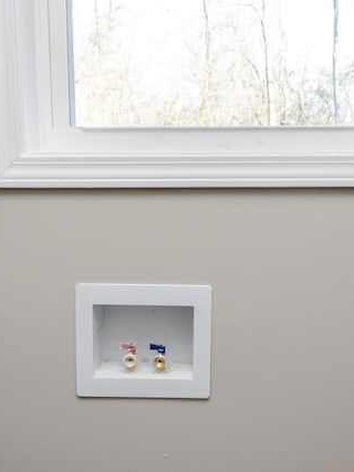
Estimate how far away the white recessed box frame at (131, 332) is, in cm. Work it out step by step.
Endpoints: (75, 341), (211, 341)
True size ≈ 24.5 cm
Size in pixels = 211 - 75 = 136 px
Focal length ≈ 430 px
Distance = focal length · true size / size in pixels = 430 · 24.5 / 136 = 77.5 cm
